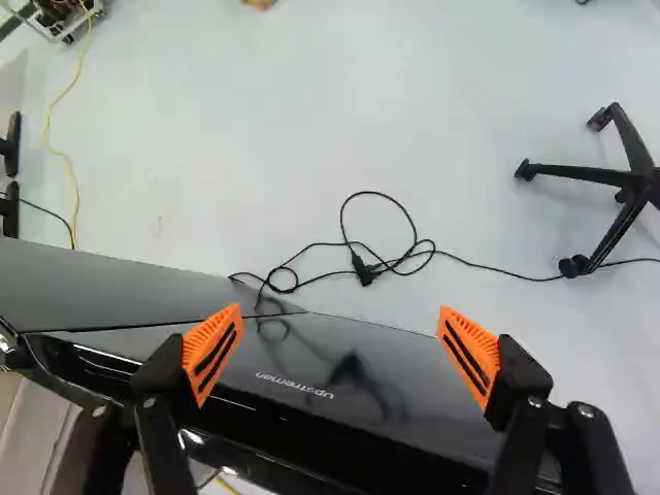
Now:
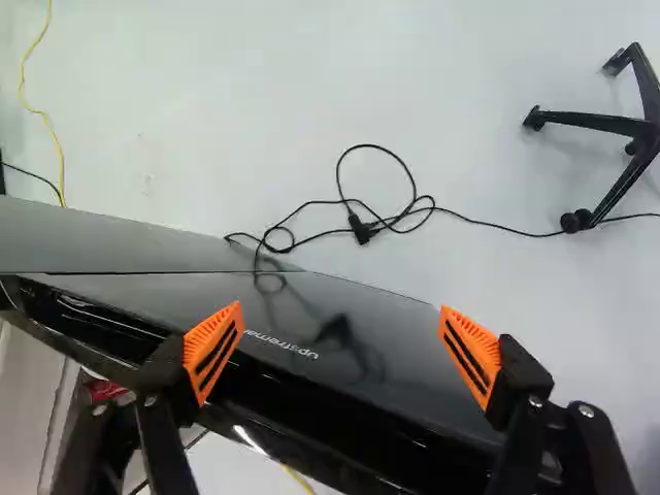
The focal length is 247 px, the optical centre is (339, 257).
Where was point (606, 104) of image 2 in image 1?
[593, 157]
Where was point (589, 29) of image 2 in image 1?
[571, 90]
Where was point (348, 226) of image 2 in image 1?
[351, 268]
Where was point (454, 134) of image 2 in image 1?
[451, 183]
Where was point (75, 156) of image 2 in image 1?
[91, 195]
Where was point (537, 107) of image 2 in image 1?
[527, 160]
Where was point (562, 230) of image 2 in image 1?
[561, 275]
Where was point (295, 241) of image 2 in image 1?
[299, 282]
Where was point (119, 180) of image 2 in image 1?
[131, 220]
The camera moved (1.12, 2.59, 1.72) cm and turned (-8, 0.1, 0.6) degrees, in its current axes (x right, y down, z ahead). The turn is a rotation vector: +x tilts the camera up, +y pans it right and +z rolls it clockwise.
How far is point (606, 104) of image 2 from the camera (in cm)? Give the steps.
Same point in image 1: (593, 157)
Lens distortion: too large to triangulate
Estimated depth ~ 80.8 cm
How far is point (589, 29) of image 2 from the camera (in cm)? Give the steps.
Same point in image 1: (571, 90)
Lens distortion: too large to triangulate
Estimated depth ~ 82.9 cm
